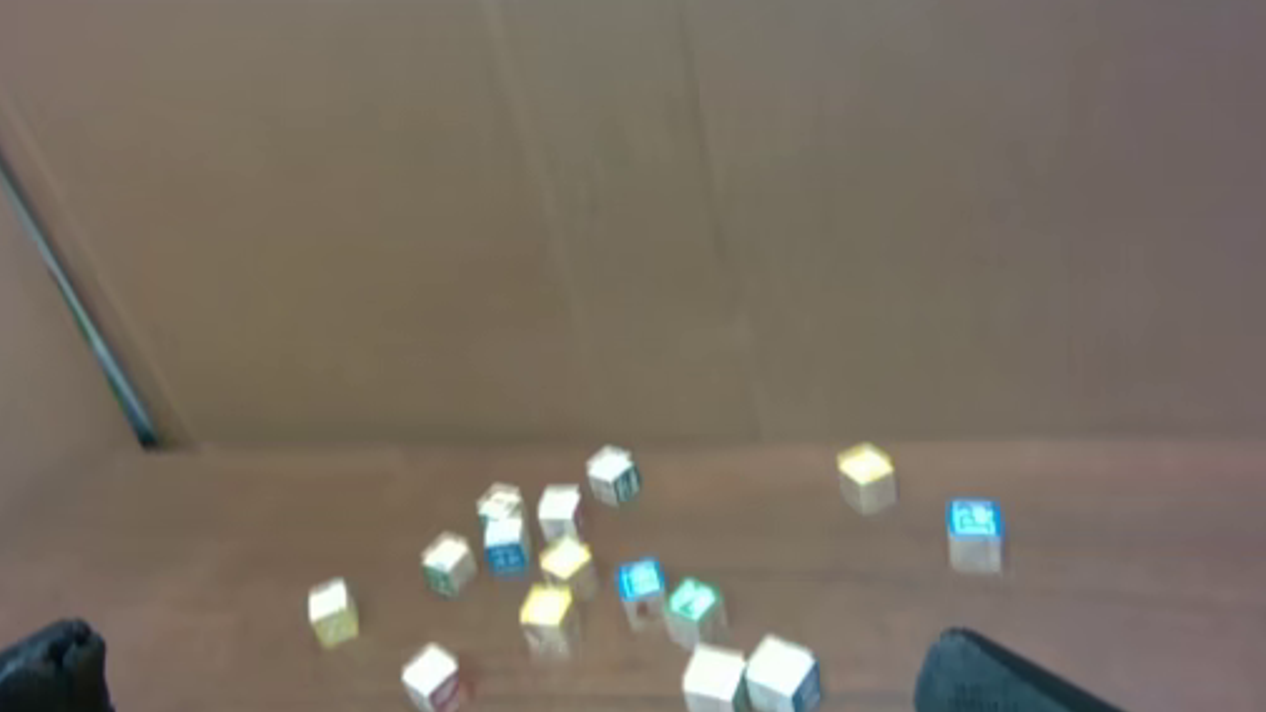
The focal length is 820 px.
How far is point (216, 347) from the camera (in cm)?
101.3
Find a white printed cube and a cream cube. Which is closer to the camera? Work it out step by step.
White printed cube: at (780, 670), depth ≈ 46.7 cm
Cream cube: at (866, 462), depth ≈ 60.3 cm
Depths: 46.7 < 60.3
Closer: white printed cube
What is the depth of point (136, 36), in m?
0.797
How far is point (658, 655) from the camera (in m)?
0.540
